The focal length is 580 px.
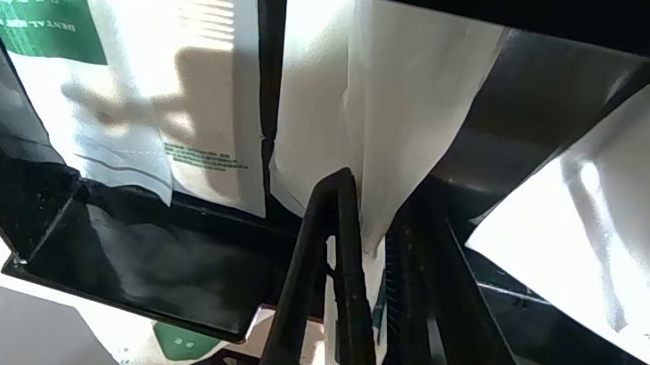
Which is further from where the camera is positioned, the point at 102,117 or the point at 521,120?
the point at 102,117

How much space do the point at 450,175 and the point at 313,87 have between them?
45mm

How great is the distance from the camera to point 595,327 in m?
0.14

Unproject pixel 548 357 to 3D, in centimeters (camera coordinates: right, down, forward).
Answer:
(7.1, 5.5, 18.0)

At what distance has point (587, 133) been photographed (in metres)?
0.13

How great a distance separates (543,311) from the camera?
0.615 feet

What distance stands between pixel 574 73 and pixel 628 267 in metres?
0.05

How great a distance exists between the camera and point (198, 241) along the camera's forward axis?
0.639 feet

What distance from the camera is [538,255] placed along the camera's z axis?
0.15m

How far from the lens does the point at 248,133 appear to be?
0.16 metres

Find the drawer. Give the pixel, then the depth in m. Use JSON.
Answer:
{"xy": [143, 271], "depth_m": 0.189}

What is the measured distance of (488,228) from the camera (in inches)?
6.28

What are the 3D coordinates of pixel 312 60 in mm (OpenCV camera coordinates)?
(-3, -27, 133)

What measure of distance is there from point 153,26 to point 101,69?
0.02 m

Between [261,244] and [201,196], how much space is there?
0.03m

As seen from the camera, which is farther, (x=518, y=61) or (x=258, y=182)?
(x=258, y=182)

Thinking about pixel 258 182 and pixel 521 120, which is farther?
pixel 258 182

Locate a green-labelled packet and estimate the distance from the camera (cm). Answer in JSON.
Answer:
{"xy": [125, 67], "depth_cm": 14.5}

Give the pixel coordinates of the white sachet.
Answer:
(393, 95)

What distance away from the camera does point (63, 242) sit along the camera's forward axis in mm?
192
